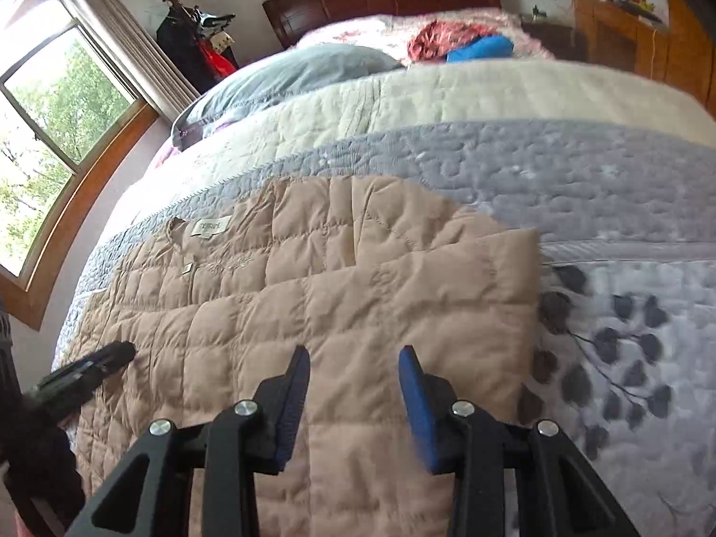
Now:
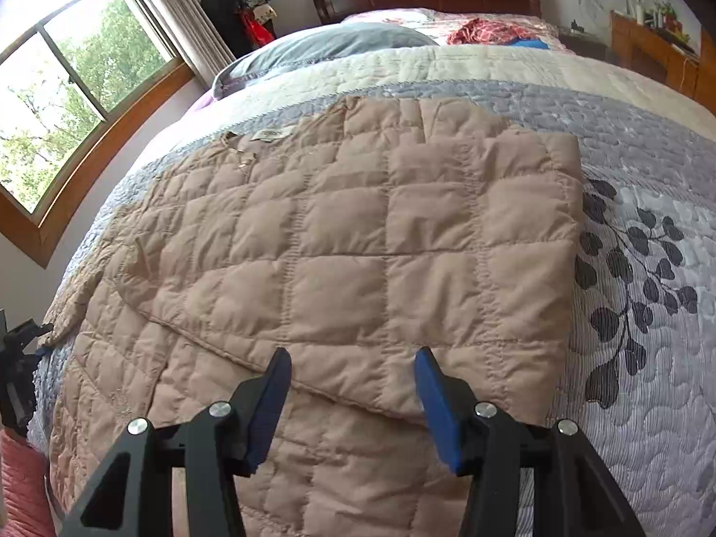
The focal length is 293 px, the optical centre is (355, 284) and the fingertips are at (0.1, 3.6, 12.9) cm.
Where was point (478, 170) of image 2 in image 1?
[398, 307]
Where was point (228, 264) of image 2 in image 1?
[184, 407]
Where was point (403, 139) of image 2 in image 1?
[330, 246]
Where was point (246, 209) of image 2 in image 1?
[187, 349]
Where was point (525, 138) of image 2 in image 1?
[464, 252]
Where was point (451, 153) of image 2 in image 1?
[369, 286]
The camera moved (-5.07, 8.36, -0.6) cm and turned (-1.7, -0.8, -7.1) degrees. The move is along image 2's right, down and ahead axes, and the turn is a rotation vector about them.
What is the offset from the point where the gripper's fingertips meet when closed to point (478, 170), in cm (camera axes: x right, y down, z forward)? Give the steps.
In image 1: (398, 307)
Lens distortion: too large to triangulate
Depth ≈ 16.0 cm
Right of the camera ≈ 7.6 cm
Down from the camera ≈ -7.1 cm
Offset = (right, down, depth) - fingertips = (7.6, -7.1, 16.0) - (0.1, 3.6, 12.9) = (7.5, -10.7, 3.1) cm
Between the fingers? no
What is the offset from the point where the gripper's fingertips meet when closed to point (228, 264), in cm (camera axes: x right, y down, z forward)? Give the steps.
In image 1: (184, 407)
Lens distortion: too large to triangulate
Depth ≈ 19.6 cm
Right of the camera ≈ -9.1 cm
Down from the camera ≈ -1.4 cm
Offset = (right, down, depth) - fingertips = (-9.1, -1.4, 19.6) - (0.1, 3.6, 12.9) = (-9.2, -5.0, 6.7) cm
Between the fingers? no
